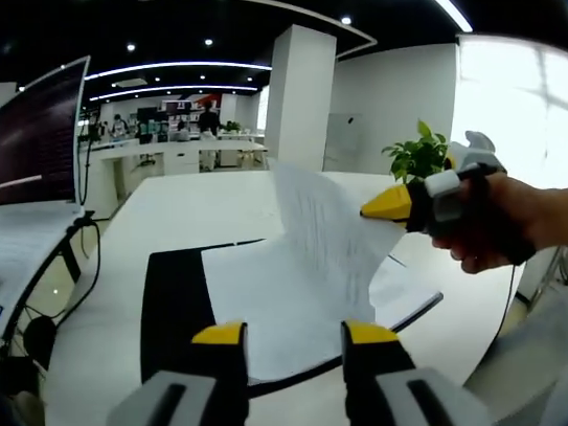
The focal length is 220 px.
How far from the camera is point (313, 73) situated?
2.635 metres

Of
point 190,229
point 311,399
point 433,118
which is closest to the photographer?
point 311,399

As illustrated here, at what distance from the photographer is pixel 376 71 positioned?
9.181ft

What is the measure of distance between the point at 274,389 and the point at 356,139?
3560 millimetres

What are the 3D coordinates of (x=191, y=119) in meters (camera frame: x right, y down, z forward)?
(-2.160, -2.175, 4.494)

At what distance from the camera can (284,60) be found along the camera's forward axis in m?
2.562

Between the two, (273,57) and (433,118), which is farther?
(273,57)

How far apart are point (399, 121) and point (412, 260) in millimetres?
2841

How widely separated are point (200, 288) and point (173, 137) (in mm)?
4147

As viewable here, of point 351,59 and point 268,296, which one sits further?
point 351,59

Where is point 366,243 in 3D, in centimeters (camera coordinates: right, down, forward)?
(8.3, 3.0, 20.9)

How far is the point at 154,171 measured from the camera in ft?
14.056

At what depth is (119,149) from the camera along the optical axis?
2.390 meters

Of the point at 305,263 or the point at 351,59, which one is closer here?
the point at 305,263

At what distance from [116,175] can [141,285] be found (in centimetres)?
311.0

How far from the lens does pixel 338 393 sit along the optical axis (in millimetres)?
175

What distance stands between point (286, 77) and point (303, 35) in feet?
2.517

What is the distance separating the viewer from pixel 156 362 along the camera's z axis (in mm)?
184

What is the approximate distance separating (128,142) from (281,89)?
12.362ft

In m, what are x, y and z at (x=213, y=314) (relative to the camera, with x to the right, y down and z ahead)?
(-0.100, 0.141, 0.274)

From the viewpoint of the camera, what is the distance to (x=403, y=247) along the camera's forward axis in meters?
0.495

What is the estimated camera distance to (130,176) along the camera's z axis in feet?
9.700

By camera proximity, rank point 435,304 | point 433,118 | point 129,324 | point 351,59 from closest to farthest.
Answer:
point 129,324 < point 435,304 < point 433,118 < point 351,59
